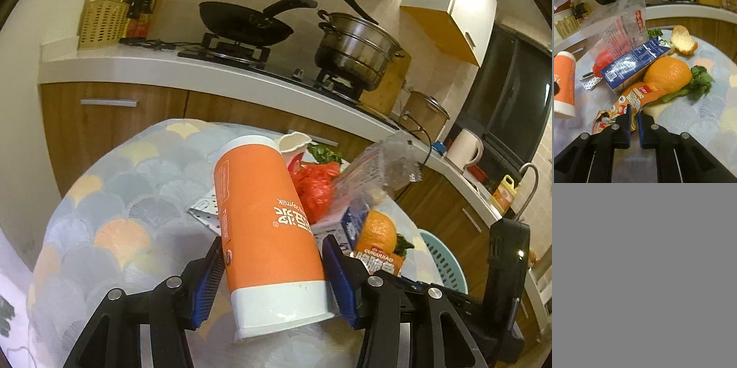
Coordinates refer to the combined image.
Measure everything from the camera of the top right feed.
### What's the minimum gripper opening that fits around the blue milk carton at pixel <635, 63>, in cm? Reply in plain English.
From the image, the width of the blue milk carton at pixel <635, 63> is estimated at 4.1 cm.

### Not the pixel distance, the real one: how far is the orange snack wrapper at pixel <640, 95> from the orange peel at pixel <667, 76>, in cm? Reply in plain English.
The 3D distance between the orange snack wrapper at pixel <640, 95> and the orange peel at pixel <667, 76> comes to 4.7 cm.

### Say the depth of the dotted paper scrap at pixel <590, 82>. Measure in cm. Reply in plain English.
From the lens, the dotted paper scrap at pixel <590, 82> is about 23.9 cm away.

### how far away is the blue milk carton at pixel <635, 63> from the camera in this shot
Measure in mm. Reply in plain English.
The range from the camera to the blue milk carton at pixel <635, 63> is 154 mm.

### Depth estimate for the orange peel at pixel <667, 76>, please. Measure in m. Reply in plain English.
Along the camera's viewing axis, the orange peel at pixel <667, 76> is 0.136 m out.

